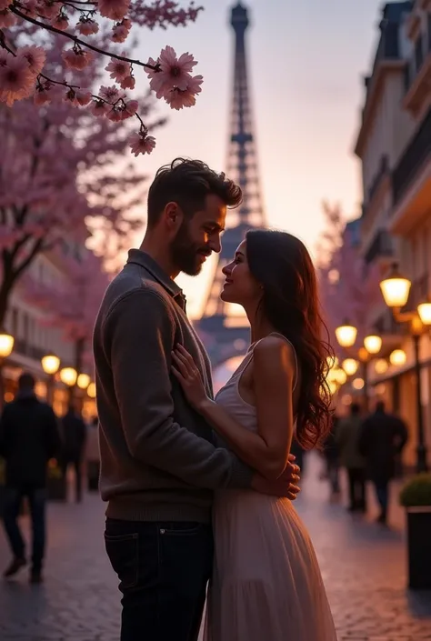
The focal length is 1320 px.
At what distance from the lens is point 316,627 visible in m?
3.90

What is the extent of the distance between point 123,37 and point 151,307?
1.56 metres

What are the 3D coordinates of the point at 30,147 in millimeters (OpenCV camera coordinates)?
(-3242, -3027, 23203)

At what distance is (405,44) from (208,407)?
4249 cm

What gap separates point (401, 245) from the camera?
42.2 m

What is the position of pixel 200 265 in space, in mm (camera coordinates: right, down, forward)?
(-46, -168, 4078)

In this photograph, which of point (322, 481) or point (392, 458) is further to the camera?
point (322, 481)

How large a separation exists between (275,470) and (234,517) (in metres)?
0.18

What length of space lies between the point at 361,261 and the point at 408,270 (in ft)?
58.4

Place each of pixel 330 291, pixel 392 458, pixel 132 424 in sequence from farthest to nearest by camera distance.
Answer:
pixel 330 291 → pixel 392 458 → pixel 132 424

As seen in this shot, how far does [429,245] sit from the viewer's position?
3572cm

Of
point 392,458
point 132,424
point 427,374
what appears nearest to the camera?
point 132,424

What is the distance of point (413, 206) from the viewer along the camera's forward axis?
1352 inches

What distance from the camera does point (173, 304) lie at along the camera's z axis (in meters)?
4.01

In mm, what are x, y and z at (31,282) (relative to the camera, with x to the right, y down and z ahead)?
(-7443, -1544, 53531)

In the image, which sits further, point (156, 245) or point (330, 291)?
point (330, 291)

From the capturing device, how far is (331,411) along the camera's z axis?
4.39 m

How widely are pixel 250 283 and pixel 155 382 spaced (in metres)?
0.57

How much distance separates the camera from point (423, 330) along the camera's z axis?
1761cm

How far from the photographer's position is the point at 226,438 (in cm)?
394

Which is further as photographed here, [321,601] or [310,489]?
[310,489]

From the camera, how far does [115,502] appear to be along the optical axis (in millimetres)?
3939

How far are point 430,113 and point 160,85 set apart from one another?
25285 millimetres
